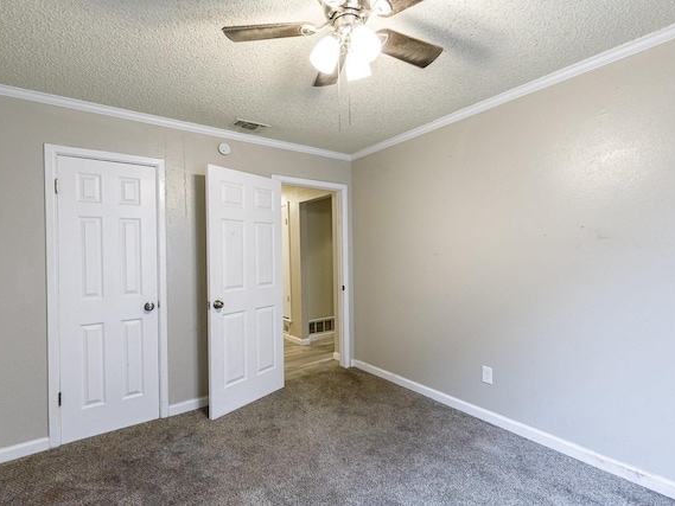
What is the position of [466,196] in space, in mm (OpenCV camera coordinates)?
(1017, -447, 2776)

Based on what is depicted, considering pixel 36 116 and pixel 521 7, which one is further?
pixel 36 116

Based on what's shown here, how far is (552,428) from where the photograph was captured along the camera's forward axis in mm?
2263

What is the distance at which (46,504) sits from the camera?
1909mm

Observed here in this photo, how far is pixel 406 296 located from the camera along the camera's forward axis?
10.9 feet

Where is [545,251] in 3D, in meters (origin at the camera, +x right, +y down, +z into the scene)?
(1.36, -0.01, 2.30)

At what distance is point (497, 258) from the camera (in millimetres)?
2565

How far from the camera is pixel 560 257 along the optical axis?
7.28ft

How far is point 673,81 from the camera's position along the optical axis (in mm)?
1771

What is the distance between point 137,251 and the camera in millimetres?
2776

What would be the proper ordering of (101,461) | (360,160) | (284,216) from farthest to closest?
(284,216) → (360,160) → (101,461)

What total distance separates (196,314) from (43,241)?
115cm

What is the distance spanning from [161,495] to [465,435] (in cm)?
190

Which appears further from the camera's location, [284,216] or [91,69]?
[284,216]

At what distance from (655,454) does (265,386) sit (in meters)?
2.72

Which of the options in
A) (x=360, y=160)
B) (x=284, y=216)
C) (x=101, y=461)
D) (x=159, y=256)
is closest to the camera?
(x=101, y=461)

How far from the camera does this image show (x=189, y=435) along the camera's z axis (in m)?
2.57

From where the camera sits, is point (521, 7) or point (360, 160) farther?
point (360, 160)

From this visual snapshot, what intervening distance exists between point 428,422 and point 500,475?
2.27ft

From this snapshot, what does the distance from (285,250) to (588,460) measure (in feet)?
14.0

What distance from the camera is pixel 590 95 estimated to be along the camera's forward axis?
2.07 m

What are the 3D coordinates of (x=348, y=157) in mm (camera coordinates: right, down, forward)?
(121, -1063, 3951)

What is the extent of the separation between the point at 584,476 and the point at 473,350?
0.97 metres
